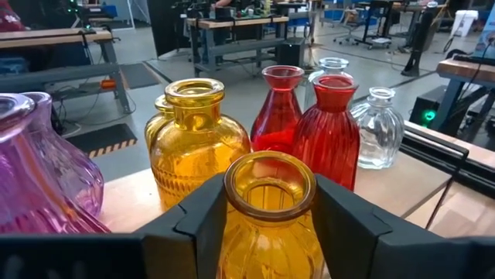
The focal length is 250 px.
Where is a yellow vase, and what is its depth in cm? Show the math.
Pixel: (197, 147)
Endpoints: (149, 156), (229, 117)
Apparent size = sqrt((229 - 149)^2 + (156 - 117)^2) = 89 px
Actual size: about 5.8 cm
Depth = focal length * actual size / apparent size = 250 * 5.8 / 89 = 16.3 cm
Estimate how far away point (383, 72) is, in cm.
398.4
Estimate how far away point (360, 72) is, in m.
4.00
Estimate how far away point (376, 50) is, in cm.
513.0
